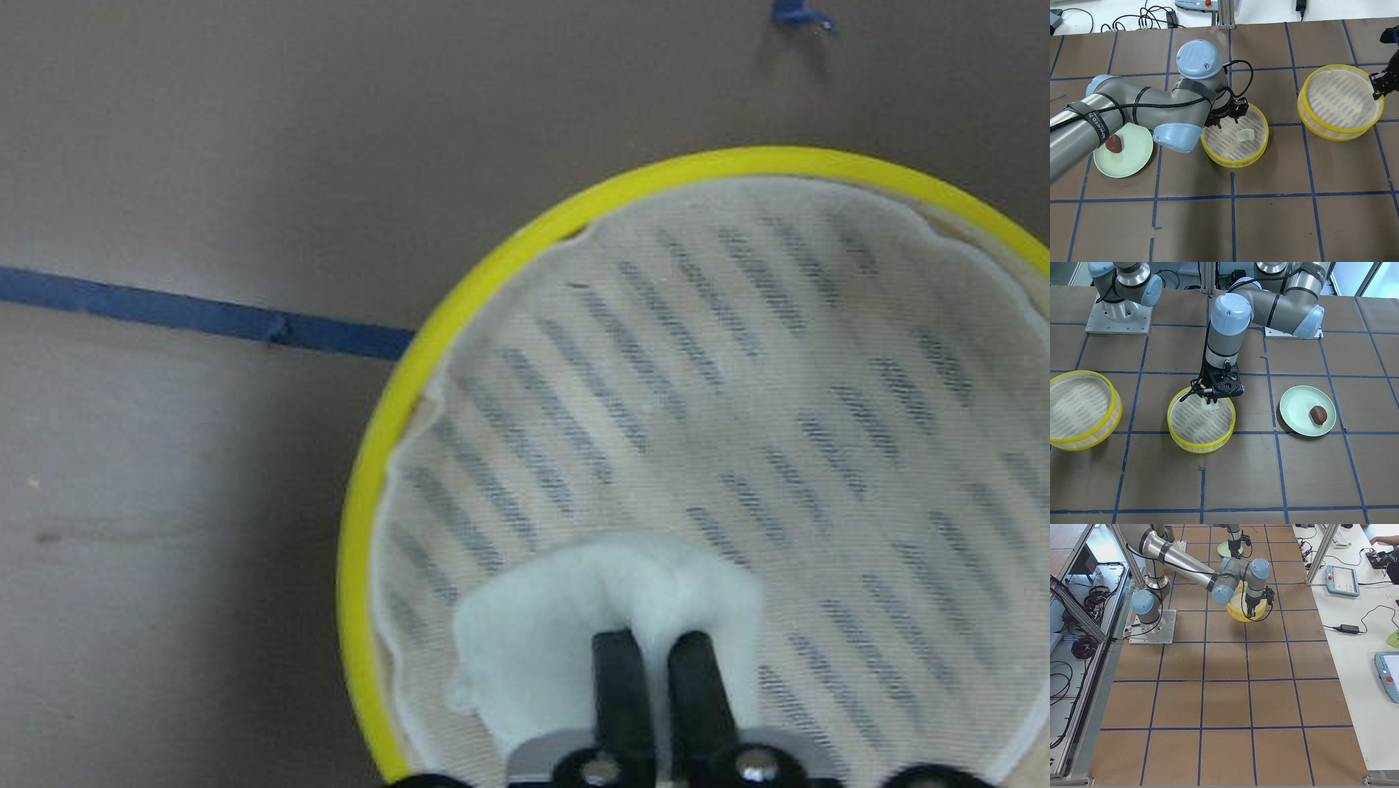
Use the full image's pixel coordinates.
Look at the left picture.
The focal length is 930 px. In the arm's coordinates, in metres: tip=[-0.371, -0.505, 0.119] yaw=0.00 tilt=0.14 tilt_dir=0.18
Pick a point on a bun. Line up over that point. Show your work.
Bun: at (532, 649)
Going straight down, the gripper lands at: (579, 553)
Gap right in the picture ≈ -0.019 m
Gap up in the picture ≈ 0.003 m
Picture right, in the arm's axes = (cos(yaw), sin(yaw)) = (cos(0.00), sin(0.00)) = (1.000, 0.000)
Picture up, in the arm's axes = (-sin(yaw), cos(yaw)) = (0.000, 1.000)
Move = gap right × picture right + gap up × picture up = -0.019 × (1.000, 0.000) + 0.003 × (0.000, 1.000) = (-0.019, 0.003) m
Target = tip + move = (-0.371, -0.505) + (-0.019, 0.003) = (-0.390, -0.502) m
Distance to move = √((-0.019)² + 0.003²) = 0.019 m
Lined up to begin with (within 0.02 m)? 0.019 < 0.02, so yes
